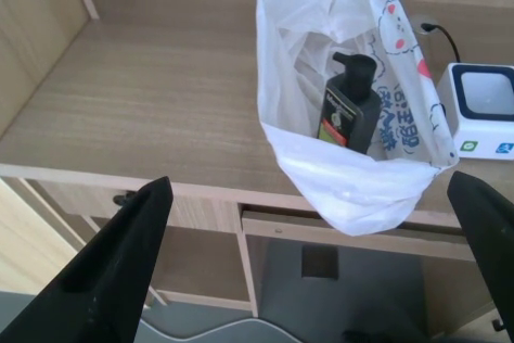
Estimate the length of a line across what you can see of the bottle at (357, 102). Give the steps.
True size ≈ 6.4 cm
Endpoints: (325, 94), (379, 108)
Size in the image = √((379 - 325)² + (108 - 94)²) = 56 px
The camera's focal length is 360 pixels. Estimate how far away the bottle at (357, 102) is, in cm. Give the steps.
Depth = focal length · true size / size in the image = 360 · 6.4 / 56 = 41.1 cm
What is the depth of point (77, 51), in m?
0.569
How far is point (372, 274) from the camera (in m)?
1.111
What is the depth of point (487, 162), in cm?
46.0
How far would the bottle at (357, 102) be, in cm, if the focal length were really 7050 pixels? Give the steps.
Depth = focal length · true size / size in the image = 7050 · 6.4 / 56 = 805.7 cm
